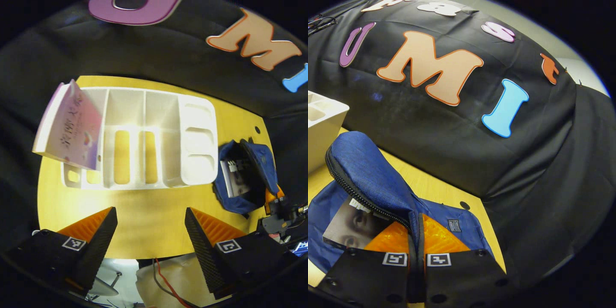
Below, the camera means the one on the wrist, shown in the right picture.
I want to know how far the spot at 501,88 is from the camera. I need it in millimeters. 552
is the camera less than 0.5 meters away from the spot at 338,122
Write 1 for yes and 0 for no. 1
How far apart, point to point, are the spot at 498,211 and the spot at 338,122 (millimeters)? 949
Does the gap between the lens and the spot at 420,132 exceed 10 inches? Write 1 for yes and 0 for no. 1
